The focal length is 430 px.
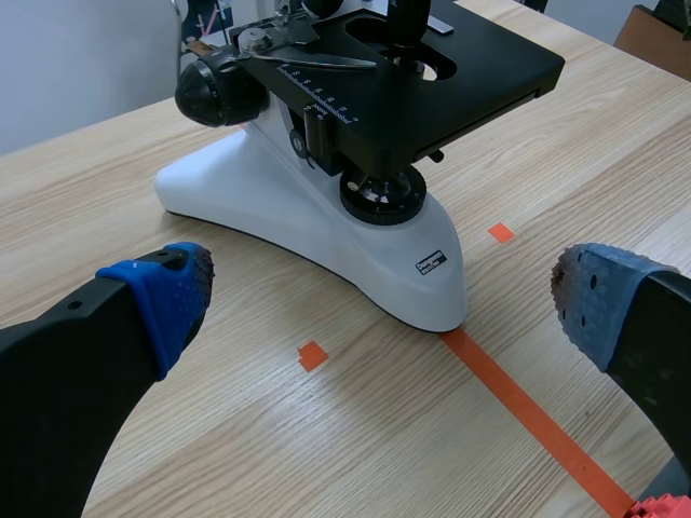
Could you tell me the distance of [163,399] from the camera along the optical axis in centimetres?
29.8

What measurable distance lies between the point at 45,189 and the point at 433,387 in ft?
1.36

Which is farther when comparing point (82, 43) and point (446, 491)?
point (82, 43)

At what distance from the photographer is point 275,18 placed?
0.26 meters

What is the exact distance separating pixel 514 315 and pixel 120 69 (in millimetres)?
1347

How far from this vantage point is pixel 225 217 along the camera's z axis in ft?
1.20

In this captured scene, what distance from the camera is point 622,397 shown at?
0.30 meters

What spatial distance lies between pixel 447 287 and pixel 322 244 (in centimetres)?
10.1

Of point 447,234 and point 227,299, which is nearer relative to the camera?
point 447,234

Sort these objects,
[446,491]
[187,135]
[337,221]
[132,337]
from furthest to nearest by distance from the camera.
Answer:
[187,135] > [337,221] > [446,491] > [132,337]

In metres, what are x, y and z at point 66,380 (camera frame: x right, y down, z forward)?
(-0.047, 0.019, 0.069)

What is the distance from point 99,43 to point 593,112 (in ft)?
4.01

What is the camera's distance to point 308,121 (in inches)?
8.30

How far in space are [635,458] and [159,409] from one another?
0.33m

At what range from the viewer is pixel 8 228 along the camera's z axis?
0.39 m

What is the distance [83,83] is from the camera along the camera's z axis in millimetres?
1118

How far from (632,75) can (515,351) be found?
0.49m

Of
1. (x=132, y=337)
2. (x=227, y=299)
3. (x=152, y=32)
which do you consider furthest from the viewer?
(x=152, y=32)

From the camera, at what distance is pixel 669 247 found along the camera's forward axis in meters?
0.39

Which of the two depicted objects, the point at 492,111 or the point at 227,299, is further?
the point at 227,299

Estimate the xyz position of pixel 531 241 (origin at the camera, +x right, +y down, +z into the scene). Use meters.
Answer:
(0.170, -0.024, 0.394)

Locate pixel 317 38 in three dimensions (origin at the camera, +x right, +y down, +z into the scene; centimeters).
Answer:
(-1.8, -13.0, 23.9)

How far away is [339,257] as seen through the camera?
1.083 feet
